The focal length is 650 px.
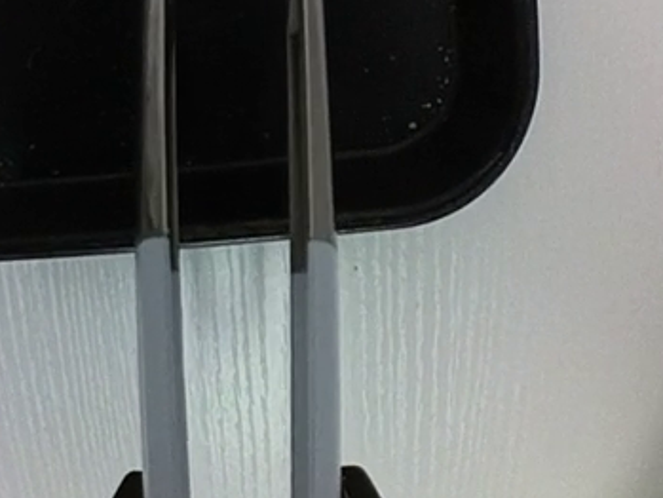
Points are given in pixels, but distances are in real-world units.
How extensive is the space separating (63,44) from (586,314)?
0.183 metres

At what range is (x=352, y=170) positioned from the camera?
176 mm

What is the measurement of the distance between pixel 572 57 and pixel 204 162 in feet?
0.368

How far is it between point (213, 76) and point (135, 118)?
2.4 centimetres

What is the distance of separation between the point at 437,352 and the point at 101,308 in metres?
0.104

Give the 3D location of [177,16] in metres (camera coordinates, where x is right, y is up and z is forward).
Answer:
(-0.040, 0.061, 0.160)

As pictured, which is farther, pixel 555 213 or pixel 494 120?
pixel 555 213

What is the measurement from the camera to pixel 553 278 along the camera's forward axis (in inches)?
8.02

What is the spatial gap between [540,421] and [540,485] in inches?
1.27

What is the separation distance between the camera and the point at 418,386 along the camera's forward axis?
0.685ft

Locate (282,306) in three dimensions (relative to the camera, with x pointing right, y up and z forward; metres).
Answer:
(-0.014, -0.017, 0.192)

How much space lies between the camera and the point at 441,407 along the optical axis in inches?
8.39

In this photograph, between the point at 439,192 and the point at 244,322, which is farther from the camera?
the point at 244,322

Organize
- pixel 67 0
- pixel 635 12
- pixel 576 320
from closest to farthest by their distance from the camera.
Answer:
pixel 67 0
pixel 635 12
pixel 576 320

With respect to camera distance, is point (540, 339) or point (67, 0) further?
point (540, 339)

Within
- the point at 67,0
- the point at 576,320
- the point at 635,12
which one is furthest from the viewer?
the point at 576,320

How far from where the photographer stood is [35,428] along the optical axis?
0.195 m

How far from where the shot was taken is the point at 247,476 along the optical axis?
212 millimetres

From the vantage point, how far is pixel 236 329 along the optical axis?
19.2 centimetres

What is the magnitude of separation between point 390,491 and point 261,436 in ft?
0.174

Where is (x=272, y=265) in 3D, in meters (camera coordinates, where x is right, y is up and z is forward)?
(-0.017, -0.005, 0.187)

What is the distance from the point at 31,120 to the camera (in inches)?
6.39

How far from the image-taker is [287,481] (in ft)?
0.704
